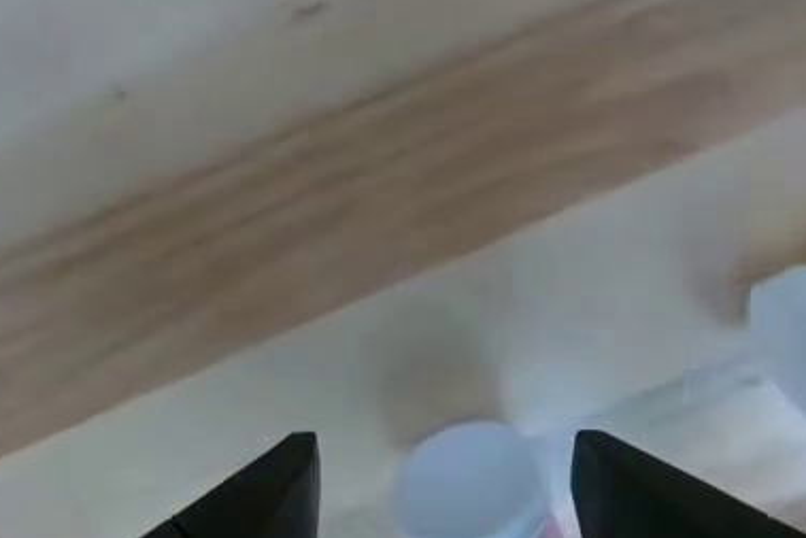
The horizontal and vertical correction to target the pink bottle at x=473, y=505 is 0 centimetres right and 1 centimetre down.
